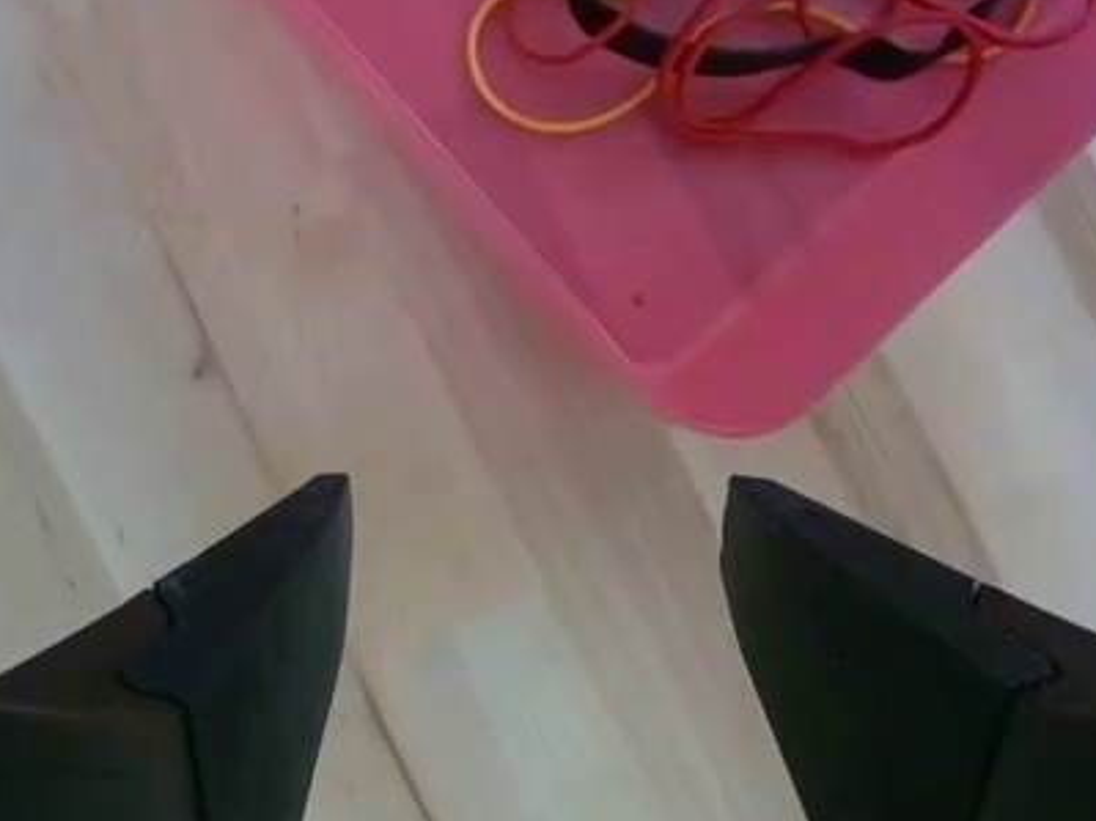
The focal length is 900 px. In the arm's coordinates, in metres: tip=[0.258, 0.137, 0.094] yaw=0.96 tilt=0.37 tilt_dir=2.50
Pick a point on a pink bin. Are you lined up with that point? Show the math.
Pink bin: at (734, 264)
Where the gripper would land: (512, 458)
Offset right in the picture ≈ 0.054 m
Offset up in the picture ≈ 0.048 m
Picture right, in the arm's axes = (cos(yaw), sin(yaw)) = (cos(0.96), sin(0.96)) = (0.574, 0.819)
Picture up, in the arm's axes = (-sin(yaw), cos(yaw)) = (-0.819, 0.574)
Move = offset right × picture right + offset up × picture up = 0.054 × (0.574, 0.819) + 0.048 × (-0.819, 0.574) = (-0.008, 0.072) m
Target = tip + move = (0.258, 0.137) + (-0.008, 0.072) = (0.250, 0.209) m
Distance to move = √((-0.008)² + 0.072²) = 0.072 m
Lined up (within 0.02 m)? 0.072 ≥ 0.02, so no
